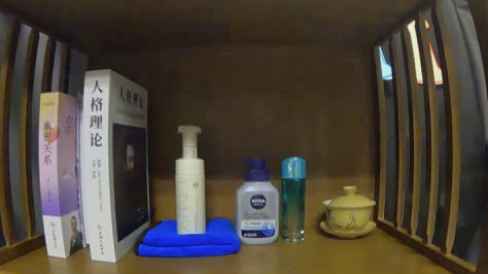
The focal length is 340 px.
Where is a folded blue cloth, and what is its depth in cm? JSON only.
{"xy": [190, 238], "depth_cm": 42.9}
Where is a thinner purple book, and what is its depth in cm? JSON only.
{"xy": [59, 174], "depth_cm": 37.9}
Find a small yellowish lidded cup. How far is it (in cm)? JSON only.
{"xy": [349, 211], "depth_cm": 48.0}
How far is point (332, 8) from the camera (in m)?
0.411
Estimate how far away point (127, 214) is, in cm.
43.7
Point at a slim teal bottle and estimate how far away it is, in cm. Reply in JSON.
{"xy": [293, 197], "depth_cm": 49.2}
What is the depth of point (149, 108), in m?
0.589
